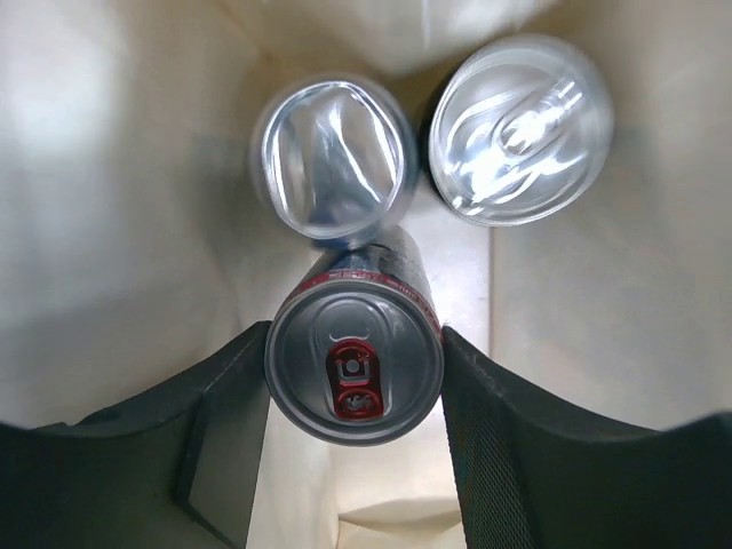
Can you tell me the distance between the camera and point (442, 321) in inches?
11.93

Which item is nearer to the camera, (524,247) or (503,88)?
(503,88)

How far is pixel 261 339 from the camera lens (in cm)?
12.8

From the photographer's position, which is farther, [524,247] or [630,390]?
[524,247]

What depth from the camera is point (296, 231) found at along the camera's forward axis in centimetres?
14.6

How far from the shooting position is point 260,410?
12.4 centimetres

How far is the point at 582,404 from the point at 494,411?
0.16m

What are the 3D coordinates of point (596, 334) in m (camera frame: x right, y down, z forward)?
(0.101, 0.024, 0.189)

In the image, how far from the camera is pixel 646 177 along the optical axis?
0.13m

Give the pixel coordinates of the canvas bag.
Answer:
[114,206]

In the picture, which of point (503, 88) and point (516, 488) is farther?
point (503, 88)

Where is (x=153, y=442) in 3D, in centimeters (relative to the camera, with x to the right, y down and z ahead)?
(-2.8, 2.2, 6.1)

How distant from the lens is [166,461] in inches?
2.57

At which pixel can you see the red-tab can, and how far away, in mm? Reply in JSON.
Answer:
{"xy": [355, 383], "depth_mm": 125}

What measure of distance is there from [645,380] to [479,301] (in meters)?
0.14

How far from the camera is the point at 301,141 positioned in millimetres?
137

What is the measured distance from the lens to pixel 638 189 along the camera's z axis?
13.7 cm

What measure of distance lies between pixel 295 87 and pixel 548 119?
0.250 ft
